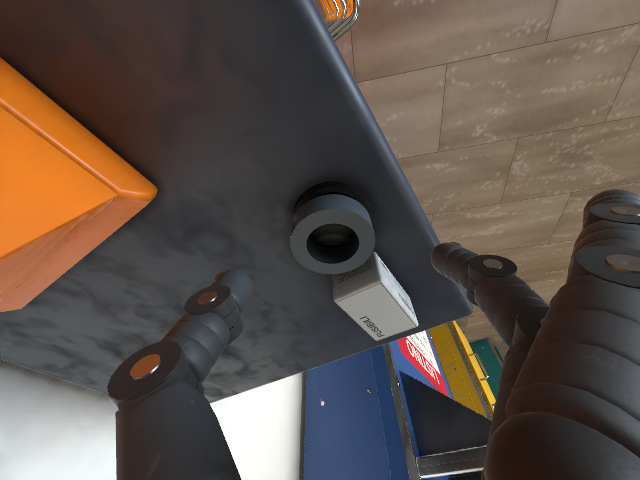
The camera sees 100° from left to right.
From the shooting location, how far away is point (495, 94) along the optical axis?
3.071 feet

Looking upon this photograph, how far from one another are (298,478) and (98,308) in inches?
21.87

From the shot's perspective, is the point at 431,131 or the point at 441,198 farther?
the point at 441,198

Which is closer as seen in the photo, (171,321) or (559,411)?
(559,411)

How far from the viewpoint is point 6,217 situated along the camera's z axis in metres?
0.090

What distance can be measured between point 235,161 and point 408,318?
15.3 cm

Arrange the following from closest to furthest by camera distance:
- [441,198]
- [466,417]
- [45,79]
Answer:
1. [45,79]
2. [466,417]
3. [441,198]

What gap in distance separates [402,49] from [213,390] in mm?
1025

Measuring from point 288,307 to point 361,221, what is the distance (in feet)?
0.385

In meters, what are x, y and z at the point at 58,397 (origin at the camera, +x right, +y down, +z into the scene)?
(-0.307, 0.185, 0.314)

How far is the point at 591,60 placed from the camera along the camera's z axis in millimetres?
876

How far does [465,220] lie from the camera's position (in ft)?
4.188

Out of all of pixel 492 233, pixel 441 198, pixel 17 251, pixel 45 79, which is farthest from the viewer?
pixel 492 233

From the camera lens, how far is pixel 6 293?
0.533 feet

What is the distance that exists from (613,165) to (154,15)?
1640 millimetres

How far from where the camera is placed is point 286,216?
0.167 meters

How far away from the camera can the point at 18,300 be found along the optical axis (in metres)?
0.188

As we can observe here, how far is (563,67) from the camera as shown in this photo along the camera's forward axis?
88.7 centimetres

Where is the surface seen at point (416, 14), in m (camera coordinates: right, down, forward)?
(0.287, -0.671, 0.798)

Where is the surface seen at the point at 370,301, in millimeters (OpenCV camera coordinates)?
(33, 41, 177)

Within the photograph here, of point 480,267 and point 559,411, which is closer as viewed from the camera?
point 559,411

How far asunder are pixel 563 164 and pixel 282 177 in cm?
142.5

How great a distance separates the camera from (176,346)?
8.9cm
